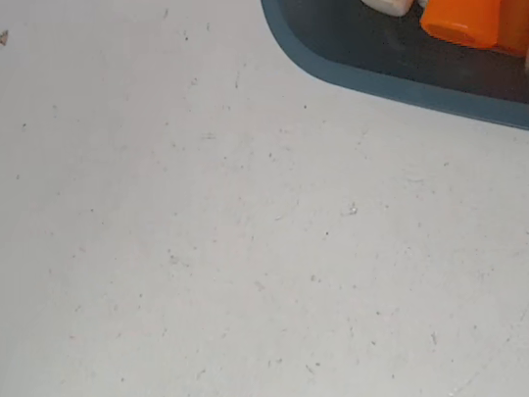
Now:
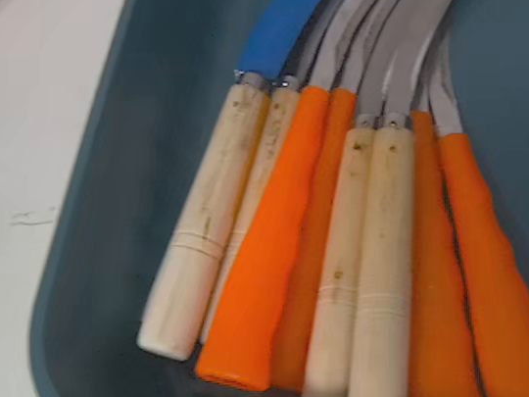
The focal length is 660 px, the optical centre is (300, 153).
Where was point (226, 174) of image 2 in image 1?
out of view
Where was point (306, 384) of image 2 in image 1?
out of view
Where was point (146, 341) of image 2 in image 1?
out of view
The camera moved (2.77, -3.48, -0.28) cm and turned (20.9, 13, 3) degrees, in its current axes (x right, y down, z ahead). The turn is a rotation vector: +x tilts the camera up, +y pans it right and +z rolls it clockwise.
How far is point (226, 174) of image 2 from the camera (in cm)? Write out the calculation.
Same point in image 1: out of view, so can't triangulate
Depth ~ 31.3 cm
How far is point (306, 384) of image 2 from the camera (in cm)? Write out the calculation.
Same point in image 1: out of view, so can't triangulate
Depth ~ 27.2 cm
